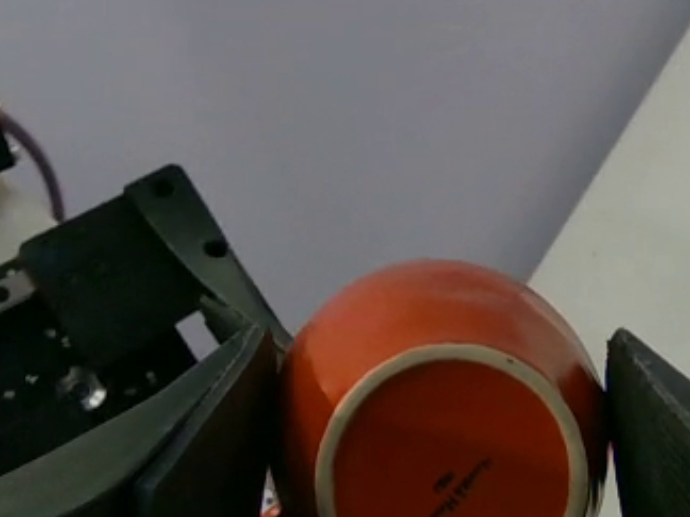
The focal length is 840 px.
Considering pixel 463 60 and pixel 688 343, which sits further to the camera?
pixel 463 60

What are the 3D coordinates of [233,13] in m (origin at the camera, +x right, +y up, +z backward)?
(-0.099, 0.220, -0.758)

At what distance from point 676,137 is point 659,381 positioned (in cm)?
67.4

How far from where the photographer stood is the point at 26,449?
0.26 m

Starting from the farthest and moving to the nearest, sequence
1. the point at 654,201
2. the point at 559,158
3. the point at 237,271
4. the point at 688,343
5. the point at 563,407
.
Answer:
1. the point at 559,158
2. the point at 654,201
3. the point at 688,343
4. the point at 237,271
5. the point at 563,407

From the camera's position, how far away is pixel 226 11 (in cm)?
75.6

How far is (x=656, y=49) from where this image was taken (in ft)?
2.73

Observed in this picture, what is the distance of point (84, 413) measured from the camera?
27.0 centimetres

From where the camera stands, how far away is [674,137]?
2.368 feet

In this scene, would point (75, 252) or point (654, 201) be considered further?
point (654, 201)

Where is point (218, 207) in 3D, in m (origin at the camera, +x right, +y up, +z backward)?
(-0.116, 0.048, -0.800)

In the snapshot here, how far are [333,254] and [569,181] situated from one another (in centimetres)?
25.6

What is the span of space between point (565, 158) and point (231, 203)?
1.112 ft

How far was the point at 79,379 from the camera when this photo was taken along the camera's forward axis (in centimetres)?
27.6

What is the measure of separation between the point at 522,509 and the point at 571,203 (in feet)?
2.56

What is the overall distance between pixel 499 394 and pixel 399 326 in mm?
17

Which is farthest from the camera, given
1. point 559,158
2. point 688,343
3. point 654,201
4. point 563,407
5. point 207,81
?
point 559,158

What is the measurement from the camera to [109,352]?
0.27 m

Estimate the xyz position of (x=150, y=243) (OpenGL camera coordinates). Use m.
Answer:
(-0.064, 0.005, -0.289)

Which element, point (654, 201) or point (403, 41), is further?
point (403, 41)

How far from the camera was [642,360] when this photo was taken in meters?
0.12

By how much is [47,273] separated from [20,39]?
0.53 metres

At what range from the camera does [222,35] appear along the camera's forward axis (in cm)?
76.0
